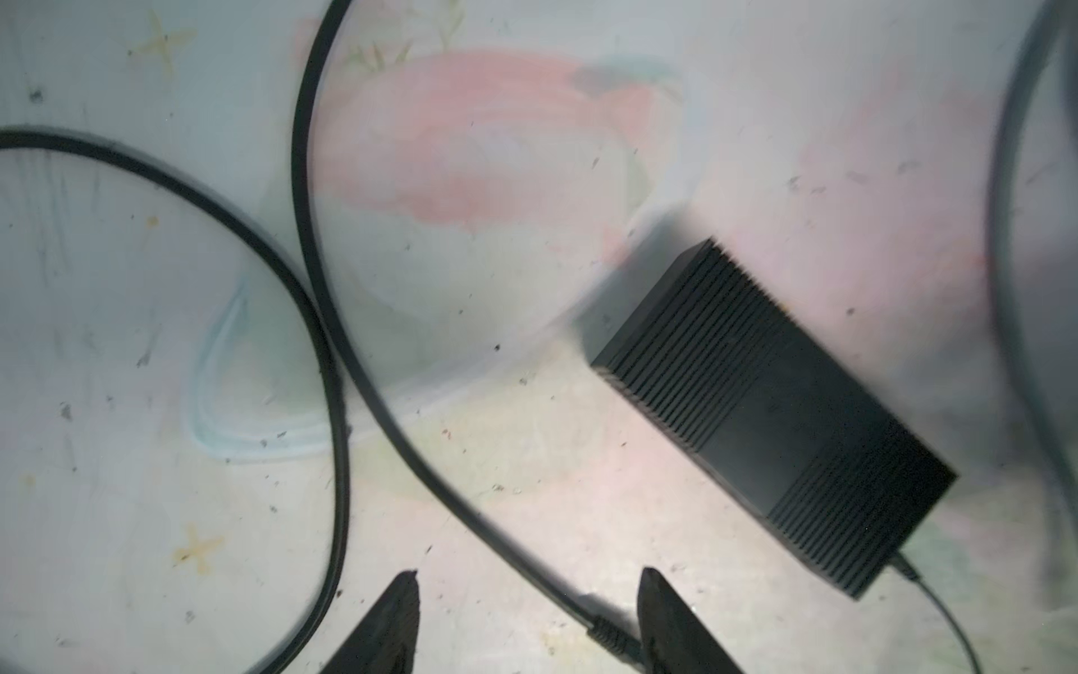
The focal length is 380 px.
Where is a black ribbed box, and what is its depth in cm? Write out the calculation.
Location: (709, 359)
Edge pixels: (717, 482), (832, 358)
Apparent span = √((832 - 717)² + (482 - 358)²) = 169 px
True span ≈ 6.7 cm
Distance = focal length × true span / apparent span = 380 × 6.7 / 169 = 15.1 cm
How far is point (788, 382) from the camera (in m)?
0.156
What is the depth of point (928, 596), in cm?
18.8
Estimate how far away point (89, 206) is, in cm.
16.8
